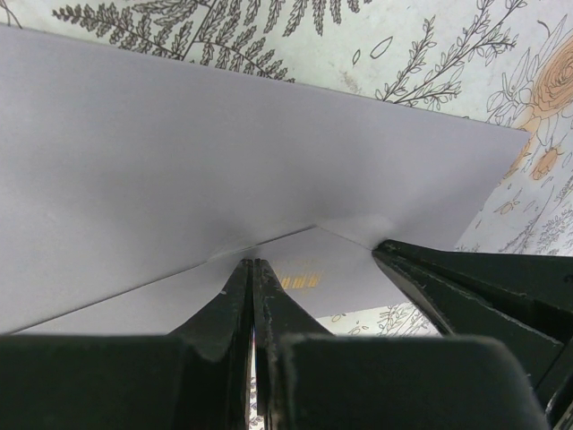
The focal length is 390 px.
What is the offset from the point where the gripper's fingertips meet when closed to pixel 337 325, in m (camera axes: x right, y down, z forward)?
(0.040, 0.041, 0.067)

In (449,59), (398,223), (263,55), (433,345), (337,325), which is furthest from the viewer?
(337,325)

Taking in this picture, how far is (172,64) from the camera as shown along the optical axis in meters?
0.10

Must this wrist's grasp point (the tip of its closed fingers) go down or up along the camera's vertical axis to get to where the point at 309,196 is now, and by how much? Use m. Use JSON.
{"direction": "up", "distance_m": 0.027}

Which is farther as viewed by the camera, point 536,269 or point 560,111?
point 560,111

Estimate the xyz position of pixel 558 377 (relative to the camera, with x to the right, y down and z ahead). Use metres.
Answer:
(0.079, 0.047, 0.118)

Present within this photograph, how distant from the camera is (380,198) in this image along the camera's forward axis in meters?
0.17

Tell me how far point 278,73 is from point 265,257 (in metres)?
0.07

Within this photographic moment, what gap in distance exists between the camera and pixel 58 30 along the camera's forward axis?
8.0 centimetres

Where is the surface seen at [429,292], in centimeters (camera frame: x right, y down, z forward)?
(5.5, 3.0, 15.6)

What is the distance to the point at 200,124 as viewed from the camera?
10.8cm

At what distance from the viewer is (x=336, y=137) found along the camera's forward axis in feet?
0.44

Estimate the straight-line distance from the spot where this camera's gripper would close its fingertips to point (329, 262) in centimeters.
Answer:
4.2

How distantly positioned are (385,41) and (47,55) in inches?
3.74

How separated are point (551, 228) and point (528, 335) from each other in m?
0.18

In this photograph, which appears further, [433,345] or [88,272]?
[88,272]

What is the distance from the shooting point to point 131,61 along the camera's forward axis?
0.296 feet

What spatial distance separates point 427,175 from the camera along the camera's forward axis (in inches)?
6.82

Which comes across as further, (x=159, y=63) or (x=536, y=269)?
(x=536, y=269)

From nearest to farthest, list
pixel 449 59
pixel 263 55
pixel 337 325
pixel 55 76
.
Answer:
1. pixel 55 76
2. pixel 263 55
3. pixel 449 59
4. pixel 337 325

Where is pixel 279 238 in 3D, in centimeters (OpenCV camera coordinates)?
(-0.3, 0.9, 15.1)

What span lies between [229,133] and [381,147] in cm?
6.3

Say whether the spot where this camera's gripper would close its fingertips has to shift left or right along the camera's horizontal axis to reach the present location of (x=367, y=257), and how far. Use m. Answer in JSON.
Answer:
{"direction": "right", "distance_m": 0.051}

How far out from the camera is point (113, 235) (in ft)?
0.38

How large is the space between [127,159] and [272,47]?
50 mm

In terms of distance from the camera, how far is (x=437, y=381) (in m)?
0.03

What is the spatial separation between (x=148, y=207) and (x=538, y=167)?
207mm
